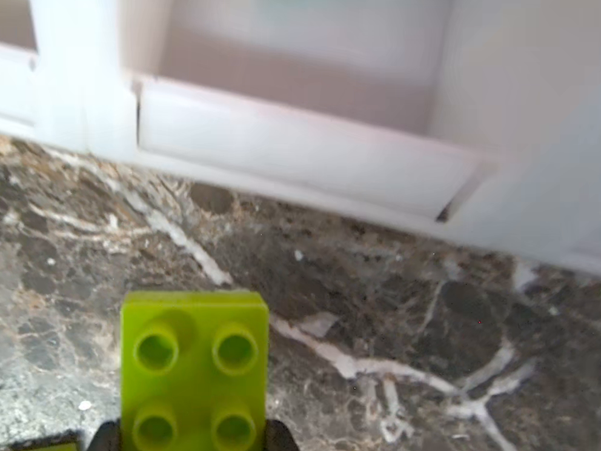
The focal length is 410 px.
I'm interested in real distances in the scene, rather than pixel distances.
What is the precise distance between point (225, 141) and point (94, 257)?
71 mm

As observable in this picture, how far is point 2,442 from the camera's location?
132 millimetres

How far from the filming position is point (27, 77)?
0.311ft

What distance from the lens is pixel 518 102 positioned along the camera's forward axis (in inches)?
4.69

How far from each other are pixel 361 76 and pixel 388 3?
1.05 inches

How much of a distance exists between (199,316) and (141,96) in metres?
0.057

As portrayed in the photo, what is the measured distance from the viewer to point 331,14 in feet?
0.510

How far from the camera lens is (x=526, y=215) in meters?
0.127

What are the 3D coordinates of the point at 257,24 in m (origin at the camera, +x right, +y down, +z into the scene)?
(-0.016, -0.069, 0.149)

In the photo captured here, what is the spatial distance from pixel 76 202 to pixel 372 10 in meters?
0.128

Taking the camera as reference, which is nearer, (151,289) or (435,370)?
(151,289)

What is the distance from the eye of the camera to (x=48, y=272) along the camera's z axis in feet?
0.446

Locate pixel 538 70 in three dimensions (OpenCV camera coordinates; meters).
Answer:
(0.054, -0.035, 0.115)

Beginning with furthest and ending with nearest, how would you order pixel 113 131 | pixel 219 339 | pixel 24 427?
pixel 24 427 > pixel 113 131 > pixel 219 339

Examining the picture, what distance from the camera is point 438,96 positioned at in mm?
162

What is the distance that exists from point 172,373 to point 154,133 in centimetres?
6.1

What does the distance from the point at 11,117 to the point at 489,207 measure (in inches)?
5.35

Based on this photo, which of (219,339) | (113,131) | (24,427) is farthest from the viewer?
(24,427)

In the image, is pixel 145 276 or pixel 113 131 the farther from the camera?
pixel 145 276

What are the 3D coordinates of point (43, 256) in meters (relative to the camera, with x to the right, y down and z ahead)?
(-0.096, 0.011, 0.136)

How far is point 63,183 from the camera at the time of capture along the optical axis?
137mm

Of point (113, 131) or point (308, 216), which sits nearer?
point (113, 131)

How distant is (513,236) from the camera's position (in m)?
0.134
